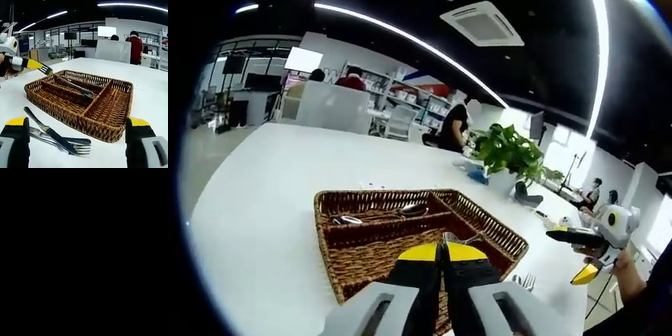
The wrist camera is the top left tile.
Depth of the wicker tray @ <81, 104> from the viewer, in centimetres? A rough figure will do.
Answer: 28 cm
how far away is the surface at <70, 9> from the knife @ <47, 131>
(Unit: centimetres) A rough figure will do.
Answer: 448 cm
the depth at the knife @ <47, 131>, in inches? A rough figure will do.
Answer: 7 in
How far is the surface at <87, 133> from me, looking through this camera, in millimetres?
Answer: 195 mm
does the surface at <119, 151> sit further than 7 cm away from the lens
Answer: yes
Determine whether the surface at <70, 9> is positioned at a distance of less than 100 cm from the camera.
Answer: no
